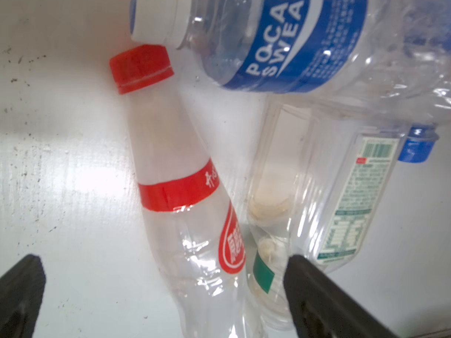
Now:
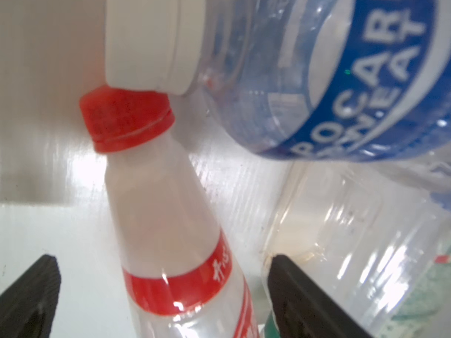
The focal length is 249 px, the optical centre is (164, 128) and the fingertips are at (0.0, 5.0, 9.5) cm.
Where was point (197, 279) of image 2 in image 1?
[193, 183]
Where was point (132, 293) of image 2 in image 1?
[144, 201]
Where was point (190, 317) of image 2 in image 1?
[188, 211]
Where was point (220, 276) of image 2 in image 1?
[211, 184]
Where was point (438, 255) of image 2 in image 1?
[358, 157]
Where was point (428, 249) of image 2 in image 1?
[350, 153]
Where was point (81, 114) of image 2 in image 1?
[109, 70]
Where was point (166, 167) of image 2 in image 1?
[169, 103]
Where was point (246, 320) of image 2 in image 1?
[231, 224]
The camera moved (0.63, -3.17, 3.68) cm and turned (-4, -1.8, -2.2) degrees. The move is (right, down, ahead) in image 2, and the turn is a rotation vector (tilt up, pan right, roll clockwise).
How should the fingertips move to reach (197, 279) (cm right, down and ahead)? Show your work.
Same point in image 1: (193, 183)
Lens distortion: small
Corrected for the turn = (193, 183) rotated by (4, 1.8, 2.2) degrees = (199, 166)
Shift in y = 166 - 279 = -113 px
Pixels from centre = 166 - 128 = 38 px
Depth = (focal length * move down - pixels from centre * move ahead) / shift = (249 * (-3.17) - 38 * 3.68) / (-113) = (-789.33 - 139.84) / (-113) = -929.17 / (-113) = 8.2 cm
Right of the camera ≈ 1.1 cm
Down from the camera ≈ 4.7 cm
From the fingertips = (right, down, depth) - fingertips = (1.1, 4.7, 8.2) - (0.0, 5.0, 9.5) = (1.1, -0.3, -1.3) cm
Would closing now pinch that exact spot? yes
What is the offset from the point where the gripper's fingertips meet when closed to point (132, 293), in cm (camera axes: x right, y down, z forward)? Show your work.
Same point in image 1: (144, 201)
Lens distortion: small
Corrected for the turn = (144, 201) rotated by (4, 1.8, 2.2) degrees = (150, 182)
Shift in y = 182 - 293 = -111 px
Pixels from centre = 182 - 128 = 54 px
Depth = (focal length * move down - pixels from centre * move ahead) / shift = (249 * (-3.17) - 54 * 3.68) / (-111) = (-789.33 - 198.72) / (-111) = -988.05 / (-111) = 8.9 cm
Right of the camera ≈ -1.2 cm
Down from the camera ≈ 5.6 cm
From the fingertips = (right, down, depth) - fingertips = (-1.2, 5.6, 8.9) - (0.0, 5.0, 9.5) = (-1.2, 0.6, -0.6) cm
Would closing now pinch that exact spot? yes
